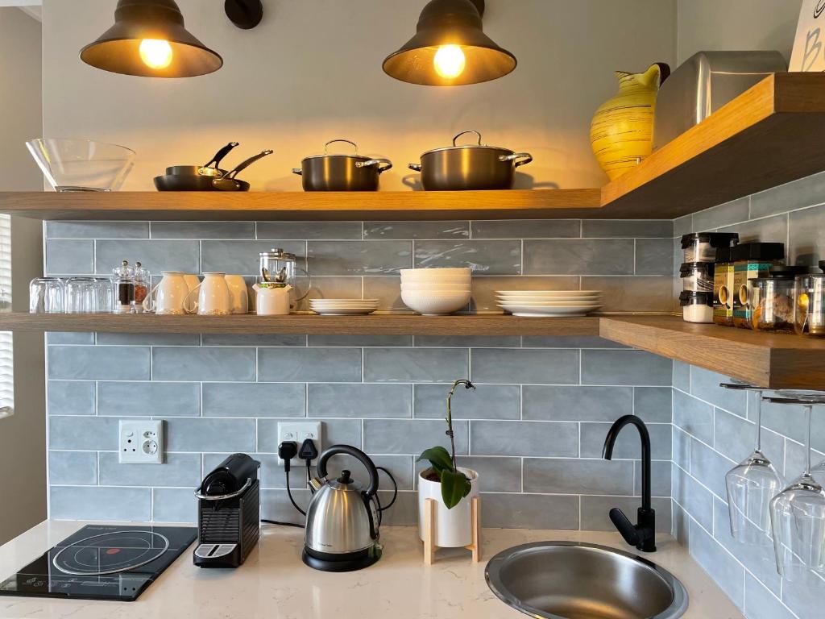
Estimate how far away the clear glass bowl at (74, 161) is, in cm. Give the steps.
Opposite edges: (31, 156), (135, 156)
True size ≈ 27.4 cm
Size in pixels = 135 - 31 = 104 px
Focal length ≈ 600 px
Distance = focal length * true size / size in pixels = 600 * 27.4 / 104 = 158.1 cm
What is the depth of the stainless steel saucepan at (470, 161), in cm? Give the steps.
Opposite edges: (409, 164), (530, 163)
True size ≈ 30.2 cm
Size in pixels = sqrt((530 - 409)^2 + (164 - 163)^2) = 121 px
Distance = focal length * true size / size in pixels = 600 * 30.2 / 121 = 149.8 cm
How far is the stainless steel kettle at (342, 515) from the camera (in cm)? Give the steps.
Opposite edges: (342, 444), (342, 572)
True size ≈ 32.2 cm
Size in pixels = 572 - 444 = 128 px
Distance = focal length * true size / size in pixels = 600 * 32.2 / 128 = 150.9 cm
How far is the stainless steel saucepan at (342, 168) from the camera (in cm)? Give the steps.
Opposite edges: (293, 168), (391, 168)
True size ≈ 25.1 cm
Size in pixels = 391 - 293 = 98 px
Distance = focal length * true size / size in pixels = 600 * 25.1 / 98 = 153.7 cm
